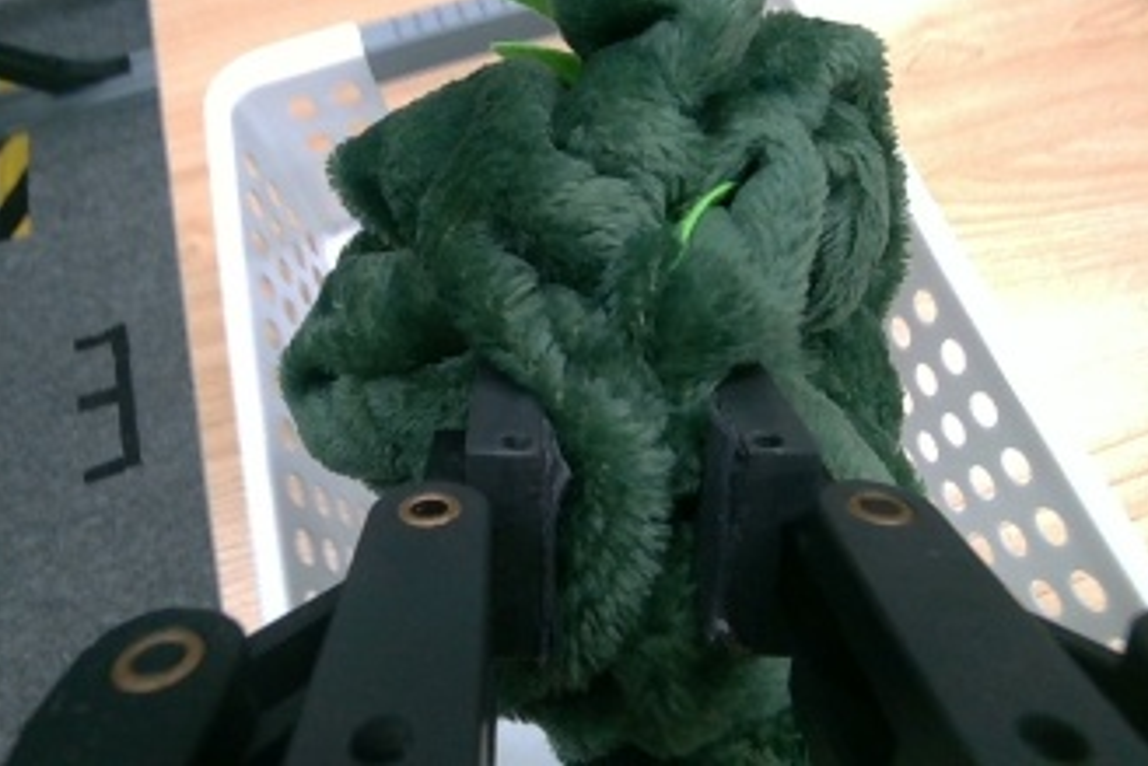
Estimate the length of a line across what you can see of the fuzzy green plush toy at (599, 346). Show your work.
Real size ≈ 10.2 cm
Opposite edges: (292, 346), (883, 346)
Size in the image = 883 − 292 = 591 px
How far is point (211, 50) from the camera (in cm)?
32.2
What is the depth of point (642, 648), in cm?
8.7
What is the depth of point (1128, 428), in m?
0.229
